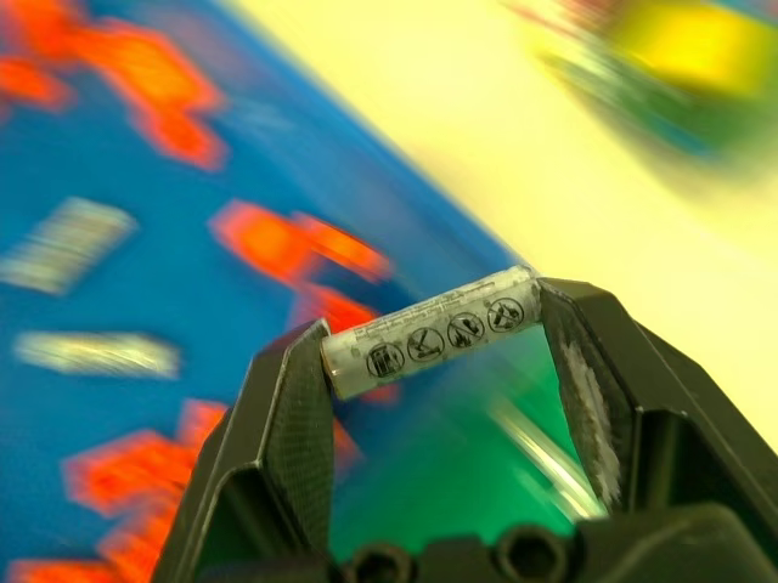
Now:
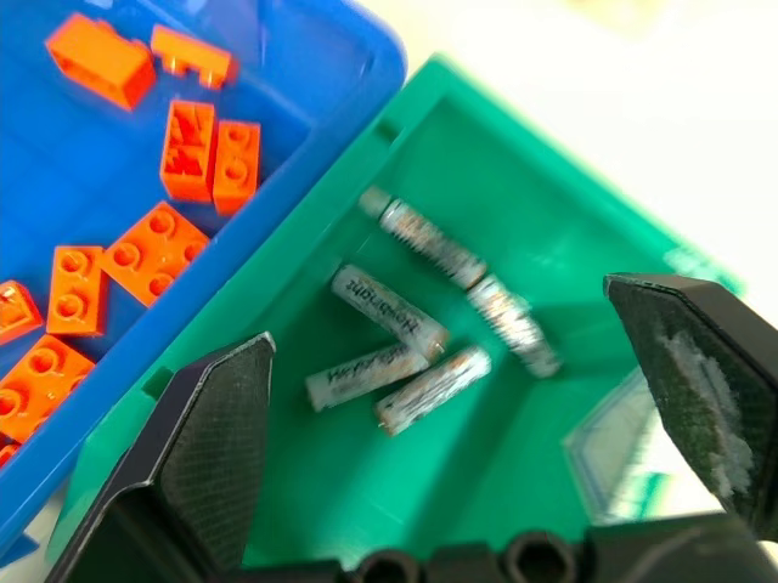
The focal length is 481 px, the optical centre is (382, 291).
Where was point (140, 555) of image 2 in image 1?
on the gripper
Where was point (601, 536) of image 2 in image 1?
on the gripper
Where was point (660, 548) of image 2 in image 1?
on the gripper
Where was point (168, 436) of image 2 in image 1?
on the gripper
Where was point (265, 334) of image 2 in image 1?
on the gripper
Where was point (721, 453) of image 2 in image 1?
on the gripper
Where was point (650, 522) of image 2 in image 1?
on the gripper
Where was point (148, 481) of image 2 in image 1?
on the gripper
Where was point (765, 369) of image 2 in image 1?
on the gripper
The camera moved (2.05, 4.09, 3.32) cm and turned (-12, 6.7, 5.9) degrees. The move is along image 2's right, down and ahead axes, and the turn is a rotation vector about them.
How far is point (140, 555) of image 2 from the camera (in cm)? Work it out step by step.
Same point in image 1: it moves with the camera, so can't triangulate
Estimated depth ~ 5.9 cm
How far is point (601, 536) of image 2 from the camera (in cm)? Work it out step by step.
Same point in image 1: it moves with the camera, so can't triangulate
Estimated depth ~ 4.7 cm
